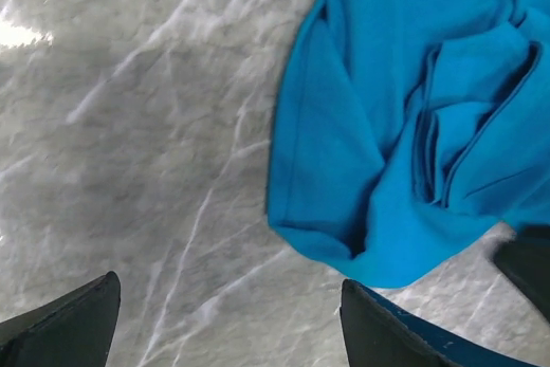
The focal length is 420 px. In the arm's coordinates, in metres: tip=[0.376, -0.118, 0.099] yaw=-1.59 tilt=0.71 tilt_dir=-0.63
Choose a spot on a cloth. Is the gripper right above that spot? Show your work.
Cloth: pixel (431, 117)
Going straight down, the gripper lands at: (164, 224)
Error right in the image ≈ 0.158 m
Error up in the image ≈ 0.056 m
Image right, in the arm's axes = (cos(yaw), sin(yaw)) = (cos(-1.59), sin(-1.59)) = (-0.019, -1.000)
Image up, in the arm's axes = (-sin(yaw), cos(yaw)) = (1.000, -0.019)
Move = error right × image right + error up × image up = 0.158 × (-0.019, -1.000) + 0.056 × (1.000, -0.019) = (0.053, -0.159) m
Target = tip + move = (0.376, -0.118) + (0.053, -0.159) = (0.429, -0.277) m
Distance to move = √(0.053² + (-0.159)²) = 0.168 m
Lined up (within 0.02 m)? 0.168 ≥ 0.02, so no
